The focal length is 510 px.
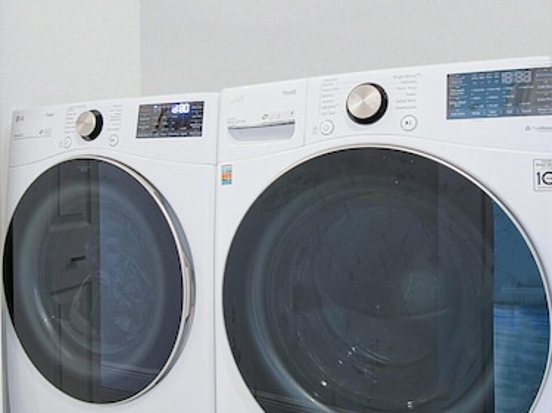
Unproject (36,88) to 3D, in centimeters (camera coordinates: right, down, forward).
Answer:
(-71, -35, 149)

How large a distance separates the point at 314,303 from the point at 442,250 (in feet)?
0.79

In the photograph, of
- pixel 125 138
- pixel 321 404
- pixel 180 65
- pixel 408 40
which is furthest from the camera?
pixel 180 65

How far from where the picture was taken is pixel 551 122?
74cm

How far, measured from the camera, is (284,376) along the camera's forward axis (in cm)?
93

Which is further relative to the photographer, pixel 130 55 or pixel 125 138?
pixel 130 55

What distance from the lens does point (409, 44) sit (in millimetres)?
1472

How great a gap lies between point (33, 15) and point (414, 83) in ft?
3.93

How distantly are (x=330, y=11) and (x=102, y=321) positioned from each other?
1121 millimetres

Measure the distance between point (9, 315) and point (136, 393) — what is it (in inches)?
17.8

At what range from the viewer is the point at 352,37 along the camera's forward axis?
5.09 feet

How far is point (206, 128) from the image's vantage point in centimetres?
104

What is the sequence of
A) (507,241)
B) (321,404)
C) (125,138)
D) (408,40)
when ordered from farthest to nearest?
(408,40)
(125,138)
(321,404)
(507,241)

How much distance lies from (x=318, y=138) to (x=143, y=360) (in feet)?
1.95

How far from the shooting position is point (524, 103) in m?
0.76

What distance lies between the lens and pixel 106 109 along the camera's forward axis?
45.7 inches

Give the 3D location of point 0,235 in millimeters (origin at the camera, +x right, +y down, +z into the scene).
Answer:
(-709, 74, 1319)

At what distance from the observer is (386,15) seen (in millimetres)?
1497

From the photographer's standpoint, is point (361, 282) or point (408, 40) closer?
point (361, 282)

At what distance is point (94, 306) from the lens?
1176 mm

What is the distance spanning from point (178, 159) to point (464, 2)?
3.06 ft

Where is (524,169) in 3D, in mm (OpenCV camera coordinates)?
(369, -55, 750)
